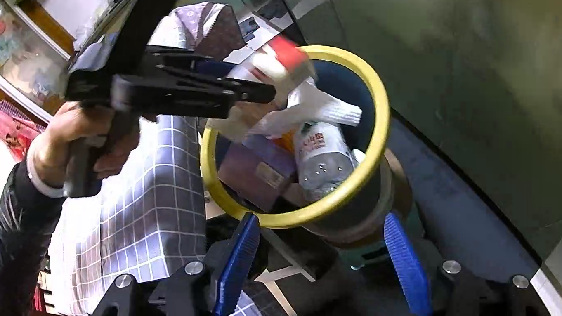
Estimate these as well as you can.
### Is the breadth of the purple box located at (258, 167) smaller than 170 millimetres? True or false?
True

### Depth reading at the purple box located at (258, 167)?
Maybe 272 millimetres.

### What's the depth to the bucket located at (345, 76)?
The camera is 304 millimetres from the bucket located at (345, 76).

